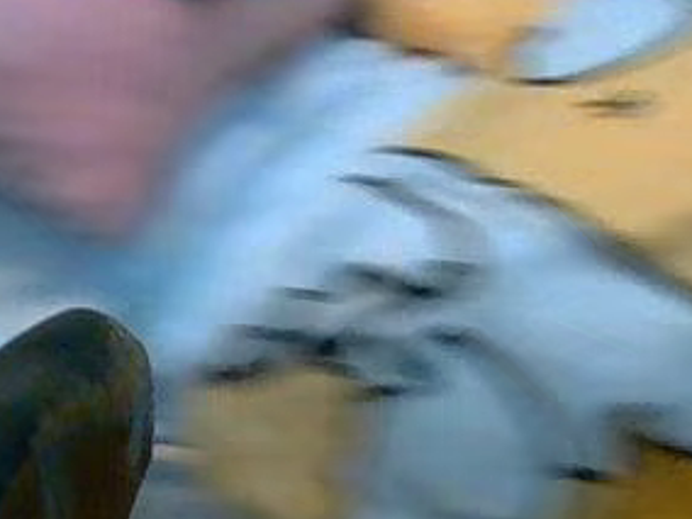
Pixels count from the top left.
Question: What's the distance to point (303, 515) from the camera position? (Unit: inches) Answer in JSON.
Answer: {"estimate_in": 16.8}

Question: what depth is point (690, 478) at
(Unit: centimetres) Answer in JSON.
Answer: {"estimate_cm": 39.3}

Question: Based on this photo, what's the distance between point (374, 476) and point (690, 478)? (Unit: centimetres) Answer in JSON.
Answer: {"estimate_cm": 13.1}

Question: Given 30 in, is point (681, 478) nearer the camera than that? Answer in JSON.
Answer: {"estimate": true}

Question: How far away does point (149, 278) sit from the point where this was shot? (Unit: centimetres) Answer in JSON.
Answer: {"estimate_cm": 45.6}

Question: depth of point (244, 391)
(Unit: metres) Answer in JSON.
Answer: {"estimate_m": 0.426}

